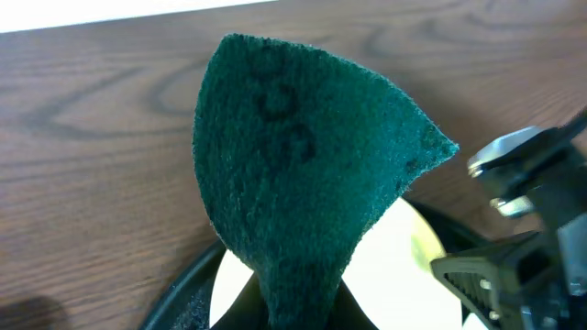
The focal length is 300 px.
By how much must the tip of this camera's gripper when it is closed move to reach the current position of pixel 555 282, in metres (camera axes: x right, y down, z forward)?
(0.125, 0.022, 0.045)

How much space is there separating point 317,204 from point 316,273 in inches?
0.58

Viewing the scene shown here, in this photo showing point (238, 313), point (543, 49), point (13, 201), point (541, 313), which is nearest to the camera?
point (238, 313)

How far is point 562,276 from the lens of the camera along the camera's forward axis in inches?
5.55

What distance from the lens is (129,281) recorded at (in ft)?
0.718

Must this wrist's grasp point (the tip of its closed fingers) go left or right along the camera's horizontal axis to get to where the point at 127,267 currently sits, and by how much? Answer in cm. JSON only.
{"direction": "left", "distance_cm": 12.5}

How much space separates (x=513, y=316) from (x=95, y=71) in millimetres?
356

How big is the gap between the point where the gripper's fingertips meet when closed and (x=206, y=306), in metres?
0.154

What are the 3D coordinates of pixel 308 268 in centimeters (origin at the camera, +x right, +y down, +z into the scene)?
(0.3, 2.2, 6.4)

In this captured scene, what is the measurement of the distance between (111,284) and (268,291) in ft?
0.671

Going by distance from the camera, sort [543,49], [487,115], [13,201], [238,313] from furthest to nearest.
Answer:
[543,49]
[487,115]
[13,201]
[238,313]

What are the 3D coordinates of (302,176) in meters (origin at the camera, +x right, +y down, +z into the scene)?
(0.001, 0.002, 0.066)

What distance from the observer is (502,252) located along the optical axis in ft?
0.544

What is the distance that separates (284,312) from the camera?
0.204 ft

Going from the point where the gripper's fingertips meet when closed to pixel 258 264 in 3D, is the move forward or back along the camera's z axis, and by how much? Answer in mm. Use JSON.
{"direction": "back", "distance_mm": 27}

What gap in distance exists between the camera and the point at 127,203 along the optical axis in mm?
237

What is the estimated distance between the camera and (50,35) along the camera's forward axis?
0.907 ft

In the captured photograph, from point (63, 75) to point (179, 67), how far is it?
10.0 cm

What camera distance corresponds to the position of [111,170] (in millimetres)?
244

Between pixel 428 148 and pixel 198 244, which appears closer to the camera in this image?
pixel 428 148

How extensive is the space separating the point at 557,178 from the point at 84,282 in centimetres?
30.0

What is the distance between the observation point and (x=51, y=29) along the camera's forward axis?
0.278m

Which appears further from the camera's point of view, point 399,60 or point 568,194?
point 399,60

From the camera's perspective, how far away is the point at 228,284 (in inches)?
7.85

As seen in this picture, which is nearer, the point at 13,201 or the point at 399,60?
the point at 13,201

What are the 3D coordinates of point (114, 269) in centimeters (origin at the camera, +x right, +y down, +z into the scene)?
(-13.5, 7.8, 22.0)

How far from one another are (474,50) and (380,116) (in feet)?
1.258
